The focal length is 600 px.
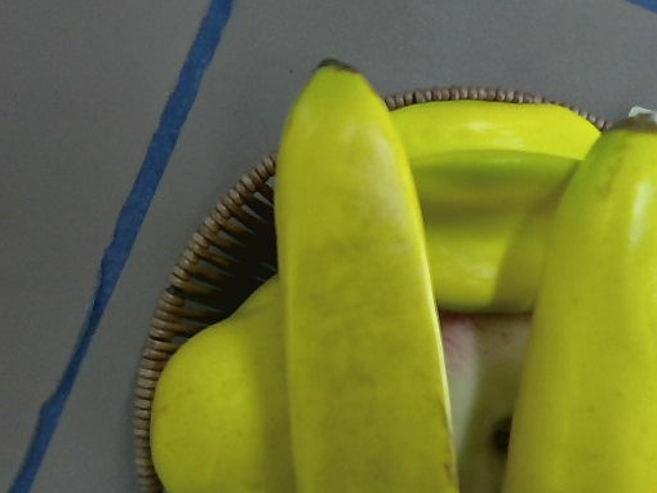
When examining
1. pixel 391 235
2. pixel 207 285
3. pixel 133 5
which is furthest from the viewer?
pixel 133 5

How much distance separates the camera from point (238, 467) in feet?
0.550

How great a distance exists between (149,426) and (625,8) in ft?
0.828

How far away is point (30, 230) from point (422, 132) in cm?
16.9

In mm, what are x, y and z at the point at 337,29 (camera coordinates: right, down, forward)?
(4, -91, 250)

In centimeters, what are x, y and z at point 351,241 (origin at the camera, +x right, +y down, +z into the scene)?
(0.5, -0.1, 13.2)

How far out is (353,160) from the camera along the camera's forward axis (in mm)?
133

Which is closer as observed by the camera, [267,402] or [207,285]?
[267,402]

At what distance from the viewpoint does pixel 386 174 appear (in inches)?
5.29

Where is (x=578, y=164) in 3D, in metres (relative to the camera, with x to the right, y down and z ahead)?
(0.069, -0.022, 0.163)

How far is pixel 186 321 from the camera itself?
0.701ft

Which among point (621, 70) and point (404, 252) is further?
point (621, 70)

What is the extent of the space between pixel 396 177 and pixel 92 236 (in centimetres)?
16.1

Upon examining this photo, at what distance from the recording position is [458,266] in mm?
173

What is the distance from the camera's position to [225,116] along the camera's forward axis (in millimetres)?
249

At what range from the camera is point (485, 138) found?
7.01 inches

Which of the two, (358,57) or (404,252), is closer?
(404,252)

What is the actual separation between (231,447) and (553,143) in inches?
5.09

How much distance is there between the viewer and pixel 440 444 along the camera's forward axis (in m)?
0.131

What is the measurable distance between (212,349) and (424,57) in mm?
151

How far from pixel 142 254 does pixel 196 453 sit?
105 mm

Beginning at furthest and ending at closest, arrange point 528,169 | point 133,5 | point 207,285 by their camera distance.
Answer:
point 133,5 > point 207,285 > point 528,169

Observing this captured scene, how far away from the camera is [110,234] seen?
249mm
